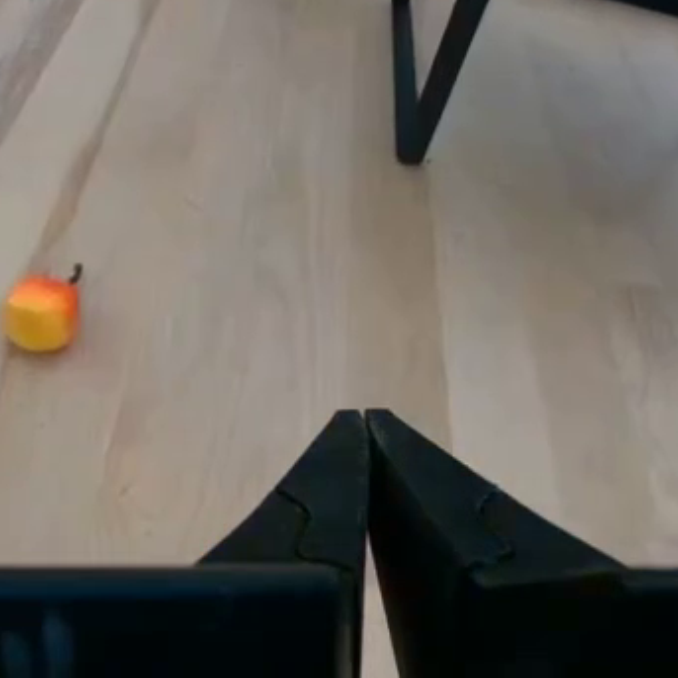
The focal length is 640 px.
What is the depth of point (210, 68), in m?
0.409
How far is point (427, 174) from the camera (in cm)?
38.9
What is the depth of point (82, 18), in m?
0.414
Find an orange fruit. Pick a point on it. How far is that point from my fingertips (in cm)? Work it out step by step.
Where the fingertips would meet: at (360, 436), depth: about 10.9 cm
Orange fruit: at (42, 313), depth: about 25.2 cm
Ahead = object depth - fingertip depth = 25.2 - 10.9 = 14.3 cm
Right of the fingertips: about -11.1 cm
Down from the fingertips: about -2.4 cm
Total distance = sqrt(ahead^2 + right^2 + down^2) = sqrt(14.3^2 + (-11.1)^2 + (-2.4)^2) = 18.3 cm
